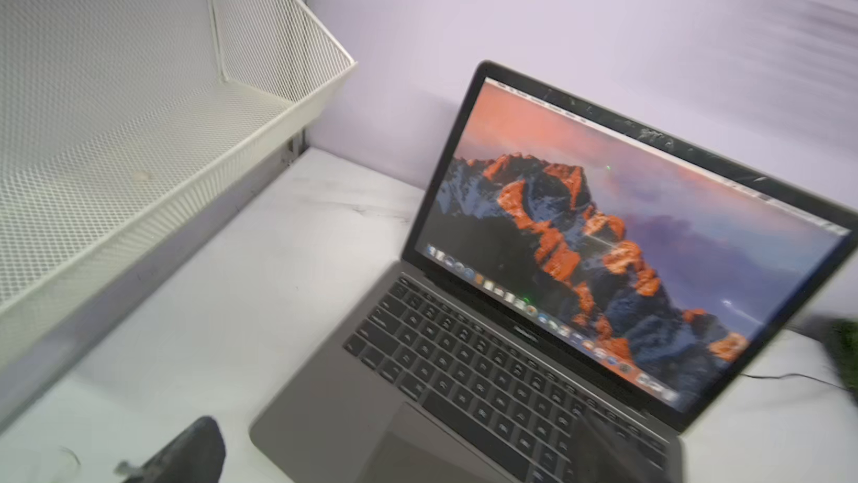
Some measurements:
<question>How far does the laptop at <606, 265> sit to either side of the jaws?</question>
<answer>7.1 in to the right.</answer>
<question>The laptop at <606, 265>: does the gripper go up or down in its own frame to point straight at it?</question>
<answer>Down.</answer>
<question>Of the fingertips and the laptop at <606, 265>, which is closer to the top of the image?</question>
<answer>The laptop at <606, 265>.</answer>
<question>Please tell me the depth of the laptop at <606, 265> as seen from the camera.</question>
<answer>12.2 in.</answer>
